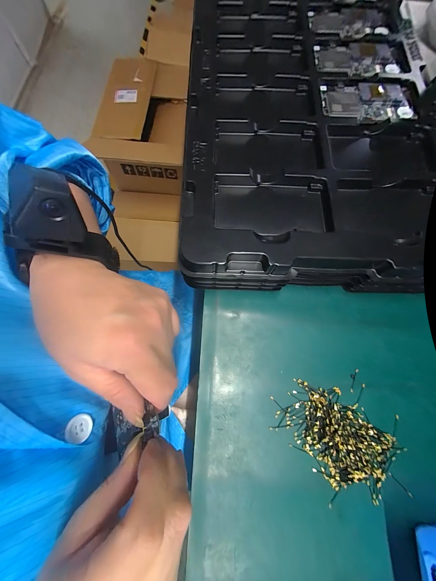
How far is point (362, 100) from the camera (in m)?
0.278
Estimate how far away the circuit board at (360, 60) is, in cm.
30.6
